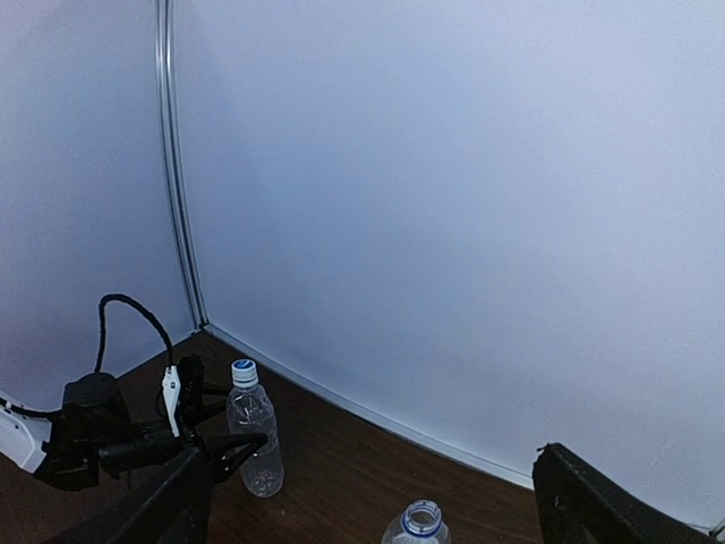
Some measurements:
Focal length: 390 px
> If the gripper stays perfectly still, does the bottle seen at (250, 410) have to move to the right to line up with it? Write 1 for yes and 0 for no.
1
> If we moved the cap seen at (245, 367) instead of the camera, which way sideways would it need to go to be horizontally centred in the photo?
right
